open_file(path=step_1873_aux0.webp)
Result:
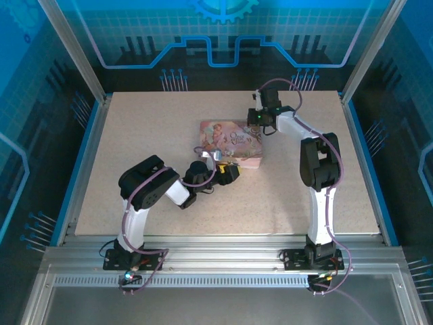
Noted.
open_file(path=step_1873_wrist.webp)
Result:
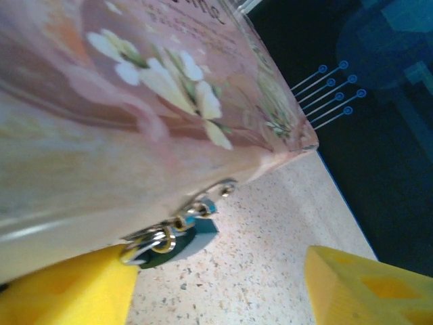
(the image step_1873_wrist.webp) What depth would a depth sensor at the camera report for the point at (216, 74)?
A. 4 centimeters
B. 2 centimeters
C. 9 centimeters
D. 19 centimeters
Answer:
C
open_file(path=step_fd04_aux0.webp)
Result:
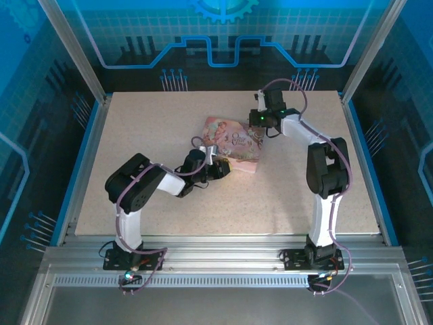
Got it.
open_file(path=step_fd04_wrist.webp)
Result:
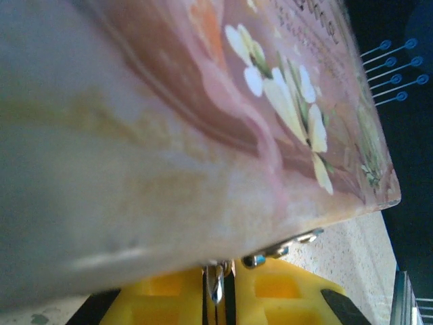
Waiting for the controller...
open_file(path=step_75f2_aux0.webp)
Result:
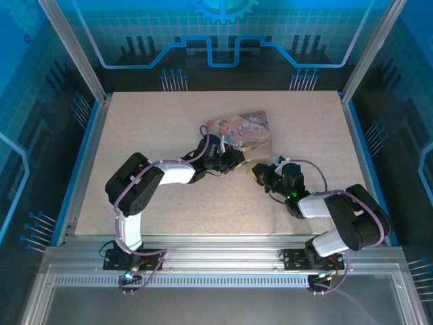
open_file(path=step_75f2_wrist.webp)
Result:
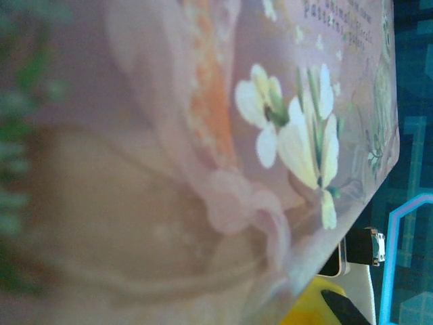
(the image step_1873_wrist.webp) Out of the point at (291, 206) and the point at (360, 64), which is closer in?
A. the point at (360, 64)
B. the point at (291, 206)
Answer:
B
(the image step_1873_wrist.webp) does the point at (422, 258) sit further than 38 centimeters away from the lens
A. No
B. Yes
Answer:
B
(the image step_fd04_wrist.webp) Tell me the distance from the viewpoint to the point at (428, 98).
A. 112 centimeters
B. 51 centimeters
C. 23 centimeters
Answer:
B
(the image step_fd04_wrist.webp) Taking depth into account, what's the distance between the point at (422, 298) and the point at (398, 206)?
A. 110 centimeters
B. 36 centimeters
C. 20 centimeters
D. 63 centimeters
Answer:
C
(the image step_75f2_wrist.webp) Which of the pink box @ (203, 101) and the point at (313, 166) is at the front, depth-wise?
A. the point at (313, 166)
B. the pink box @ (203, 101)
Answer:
B
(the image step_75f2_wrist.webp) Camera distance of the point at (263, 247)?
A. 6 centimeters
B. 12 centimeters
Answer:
A
